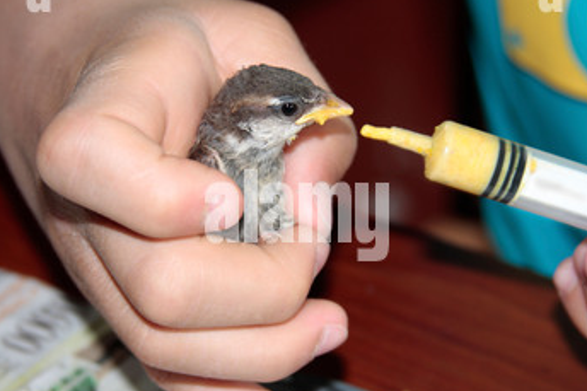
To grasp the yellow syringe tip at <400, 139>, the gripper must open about 0.004 metres.
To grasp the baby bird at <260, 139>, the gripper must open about 0.039 metres.
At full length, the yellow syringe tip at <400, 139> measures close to 0.017 metres.
